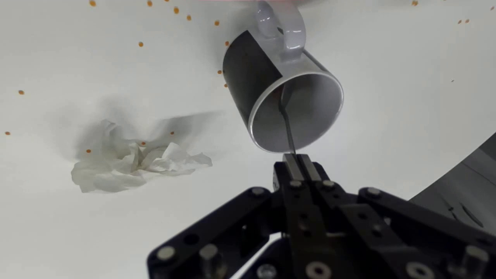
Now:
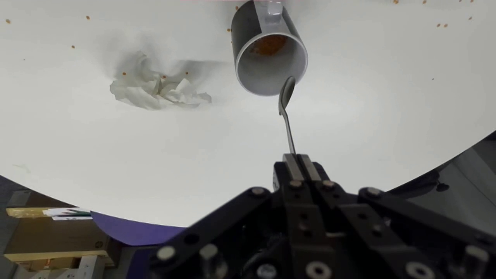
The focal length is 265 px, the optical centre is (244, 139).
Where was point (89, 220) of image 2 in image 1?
out of view
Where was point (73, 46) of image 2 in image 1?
[7, 133]
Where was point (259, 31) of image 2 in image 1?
[278, 75]
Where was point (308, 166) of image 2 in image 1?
on the gripper
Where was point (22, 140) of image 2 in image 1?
out of view
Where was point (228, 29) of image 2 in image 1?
[219, 71]
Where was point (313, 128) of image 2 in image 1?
[328, 160]
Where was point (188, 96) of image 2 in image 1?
[180, 163]
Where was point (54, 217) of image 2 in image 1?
out of view
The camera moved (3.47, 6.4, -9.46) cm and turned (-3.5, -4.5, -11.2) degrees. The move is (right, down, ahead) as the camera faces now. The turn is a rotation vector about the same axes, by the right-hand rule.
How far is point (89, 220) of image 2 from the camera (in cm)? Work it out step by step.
Match in image 1: out of view, so can't triangulate
Depth by eye ≈ 188.9 cm
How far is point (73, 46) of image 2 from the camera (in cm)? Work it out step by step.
Match in image 1: (7, 133)
Lens distortion: small
With the camera's turn undone = (7, 133) rotated by (3.5, 4.5, 11.2) degrees = (47, 76)
Shift in y = 76 − 46 = 30 px
Pixels from centre = 76 − 139 = -63 px
Depth = (focal length × move down − pixels from centre × move ahead) ÷ shift = (265 × 6.4 − (-63) × (-9.46)) ÷ 30 = (1696 − 595.98) ÷ 30 = 1100.02 ÷ 30 = 36.7 cm
